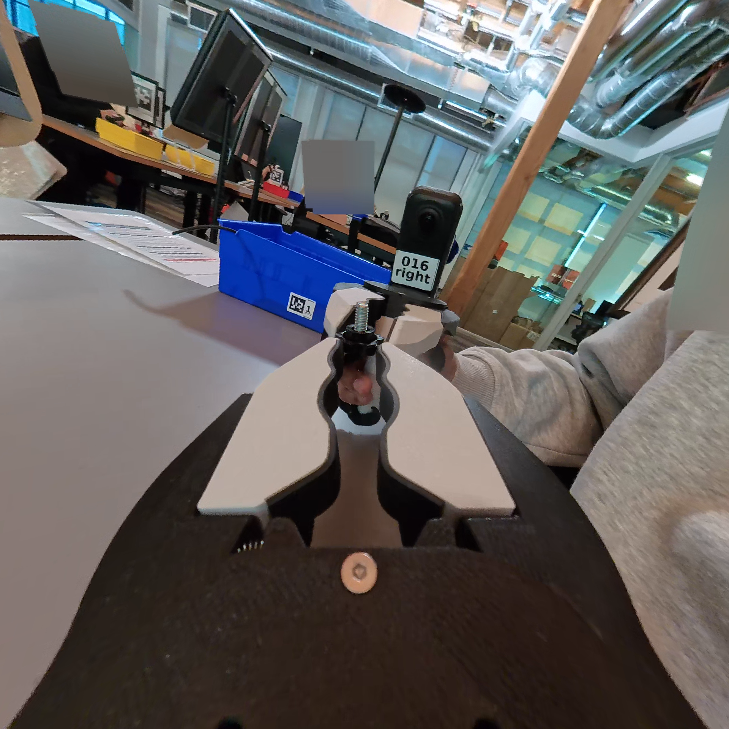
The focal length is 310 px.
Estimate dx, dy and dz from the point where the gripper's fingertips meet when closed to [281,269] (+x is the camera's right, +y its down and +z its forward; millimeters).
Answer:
(-116, -125, 287)

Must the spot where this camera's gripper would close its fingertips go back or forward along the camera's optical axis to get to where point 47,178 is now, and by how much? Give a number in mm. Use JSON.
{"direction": "forward", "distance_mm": 1631}

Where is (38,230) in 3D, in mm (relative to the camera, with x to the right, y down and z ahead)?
(-452, -186, 424)

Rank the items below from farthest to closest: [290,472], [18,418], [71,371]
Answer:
[71,371] → [18,418] → [290,472]

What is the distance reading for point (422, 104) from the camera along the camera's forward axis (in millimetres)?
2712

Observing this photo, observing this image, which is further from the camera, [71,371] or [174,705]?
[71,371]

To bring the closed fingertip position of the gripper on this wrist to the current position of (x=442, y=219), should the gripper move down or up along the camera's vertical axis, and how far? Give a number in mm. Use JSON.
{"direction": "up", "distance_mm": 105}

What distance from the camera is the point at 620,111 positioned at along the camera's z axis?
2.888 metres

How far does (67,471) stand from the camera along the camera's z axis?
0.170 meters

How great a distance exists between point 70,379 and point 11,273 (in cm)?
20.3

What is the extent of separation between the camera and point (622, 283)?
13.082ft

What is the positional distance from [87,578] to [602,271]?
16.662 ft

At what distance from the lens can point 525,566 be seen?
54 mm

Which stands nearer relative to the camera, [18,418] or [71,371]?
[18,418]

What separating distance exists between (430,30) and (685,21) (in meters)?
2.807

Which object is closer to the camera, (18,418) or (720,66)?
(18,418)

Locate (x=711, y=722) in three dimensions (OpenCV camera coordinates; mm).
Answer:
(144, 149, 127)

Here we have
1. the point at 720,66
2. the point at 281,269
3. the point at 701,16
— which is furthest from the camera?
the point at 720,66

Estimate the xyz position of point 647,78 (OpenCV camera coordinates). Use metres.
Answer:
(2.261, -2.282, 2.440)

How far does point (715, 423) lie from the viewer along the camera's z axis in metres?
0.189

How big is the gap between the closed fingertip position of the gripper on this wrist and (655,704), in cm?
12.4

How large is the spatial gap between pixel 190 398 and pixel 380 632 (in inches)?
10.06

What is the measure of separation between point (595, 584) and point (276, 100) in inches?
66.19

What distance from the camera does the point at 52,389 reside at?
0.211m

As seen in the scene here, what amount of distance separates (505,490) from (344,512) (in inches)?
6.62

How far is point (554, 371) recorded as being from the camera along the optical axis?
0.342 meters

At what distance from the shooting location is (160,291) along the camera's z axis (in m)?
0.402
